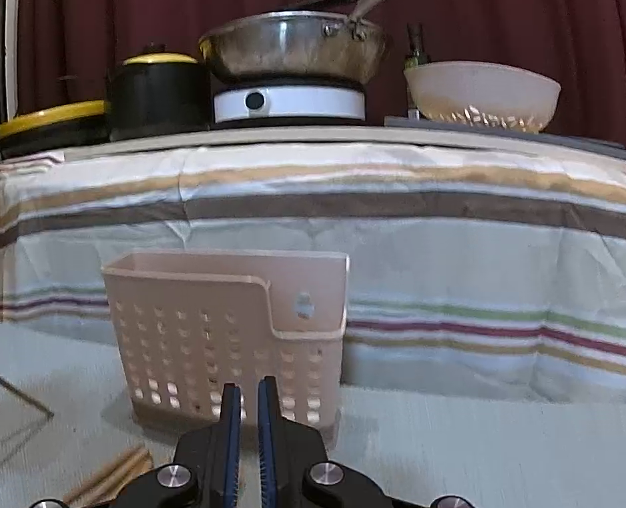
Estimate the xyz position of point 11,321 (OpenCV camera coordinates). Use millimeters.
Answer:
(-534, 111, 580)

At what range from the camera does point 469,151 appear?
16.98 inches

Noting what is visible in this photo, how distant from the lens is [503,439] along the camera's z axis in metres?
0.30

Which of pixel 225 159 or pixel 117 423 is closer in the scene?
pixel 117 423

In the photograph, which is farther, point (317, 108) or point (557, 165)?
point (317, 108)

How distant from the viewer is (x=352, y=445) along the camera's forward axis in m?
0.30

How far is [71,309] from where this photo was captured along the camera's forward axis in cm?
57.3

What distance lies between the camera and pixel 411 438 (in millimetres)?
308

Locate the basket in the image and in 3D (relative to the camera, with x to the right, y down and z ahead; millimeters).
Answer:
(225, 331), at (-60, 53, 271)

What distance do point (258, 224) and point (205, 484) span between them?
0.40m

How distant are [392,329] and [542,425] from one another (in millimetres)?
204

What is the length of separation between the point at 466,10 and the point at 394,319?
0.76m

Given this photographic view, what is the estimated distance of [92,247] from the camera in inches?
20.96

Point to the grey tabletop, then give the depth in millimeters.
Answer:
[545, 498], 227 millimeters

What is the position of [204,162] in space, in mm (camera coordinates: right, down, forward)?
(-132, -117, 491)

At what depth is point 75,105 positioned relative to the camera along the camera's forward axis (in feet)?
2.24

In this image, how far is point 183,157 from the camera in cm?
51.1

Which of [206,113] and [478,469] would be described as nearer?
[478,469]

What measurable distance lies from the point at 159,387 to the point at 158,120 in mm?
530
